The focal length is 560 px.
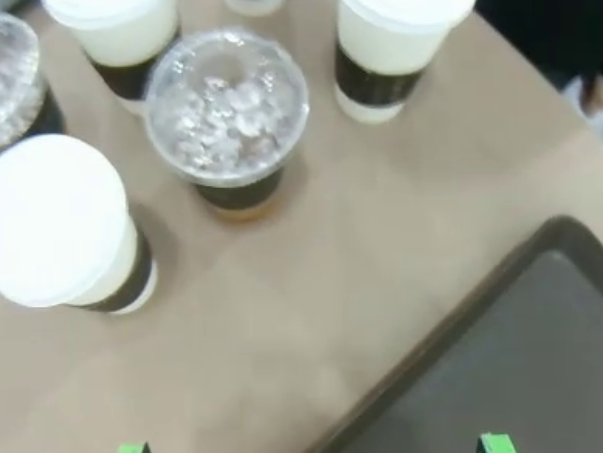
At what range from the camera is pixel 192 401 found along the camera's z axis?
40.1 cm

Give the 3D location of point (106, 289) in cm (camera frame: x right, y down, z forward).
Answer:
(-11.5, 3.5, 31.5)

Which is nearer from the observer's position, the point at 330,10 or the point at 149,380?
the point at 149,380

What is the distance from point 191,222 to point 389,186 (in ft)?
0.530

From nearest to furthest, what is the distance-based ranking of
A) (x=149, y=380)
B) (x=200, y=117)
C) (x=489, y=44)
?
(x=200, y=117)
(x=149, y=380)
(x=489, y=44)

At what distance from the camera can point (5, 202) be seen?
0.865 ft

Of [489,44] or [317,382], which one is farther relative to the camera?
[489,44]

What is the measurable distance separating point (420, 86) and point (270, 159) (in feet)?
0.785

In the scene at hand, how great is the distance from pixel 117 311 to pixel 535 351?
1.073 feet

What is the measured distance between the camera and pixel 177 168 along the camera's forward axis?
0.979 feet

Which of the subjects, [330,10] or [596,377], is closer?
[596,377]

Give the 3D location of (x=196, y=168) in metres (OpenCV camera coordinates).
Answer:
(-0.056, -0.031, 0.296)

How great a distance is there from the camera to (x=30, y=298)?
0.260m

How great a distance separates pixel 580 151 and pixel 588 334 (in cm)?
17.1

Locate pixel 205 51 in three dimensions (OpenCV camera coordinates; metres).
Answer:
(-0.053, -0.093, 0.290)

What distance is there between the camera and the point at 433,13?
1.022ft

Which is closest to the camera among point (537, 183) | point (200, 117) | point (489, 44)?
point (200, 117)

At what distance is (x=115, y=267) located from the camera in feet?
0.988

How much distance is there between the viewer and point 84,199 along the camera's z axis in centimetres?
26.9

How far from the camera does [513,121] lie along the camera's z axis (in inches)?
18.79

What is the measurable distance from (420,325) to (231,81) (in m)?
0.242

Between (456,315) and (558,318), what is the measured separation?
10.2 centimetres

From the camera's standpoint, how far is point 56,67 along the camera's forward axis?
474mm
